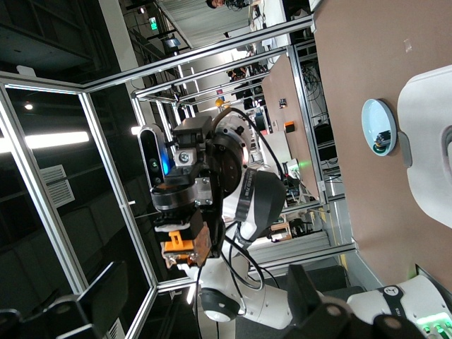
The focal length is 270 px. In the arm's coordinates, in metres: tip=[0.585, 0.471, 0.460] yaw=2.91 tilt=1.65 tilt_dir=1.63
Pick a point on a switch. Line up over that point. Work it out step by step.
Switch: pixel (186, 243)
Going straight down, the gripper lands: right of the picture
Error right in the picture ≈ 0.048 m, after correcting for the viewing angle (in raw pixels, the point is left of the landing spot)
Error up in the picture ≈ -0.099 m
Picture right, in the arm's axes = (cos(yaw), sin(yaw)) = (cos(2.91), sin(2.91)) = (-0.973, 0.230)
Picture up, in the arm's axes = (-sin(yaw), cos(yaw)) = (-0.230, -0.973)
Move = error right × picture right + error up × picture up = 0.048 × (-0.973, 0.230) + (-0.099) × (-0.230, -0.973) = (-0.024, 0.107) m
Target = tip + move = (0.585, 0.471) + (-0.024, 0.107) = (0.561, 0.578) m
Distance to move = √((-0.024)² + 0.107²) = 0.110 m
Lined up before the move (within 0.02 m)? 0.110 ≥ 0.02, so no
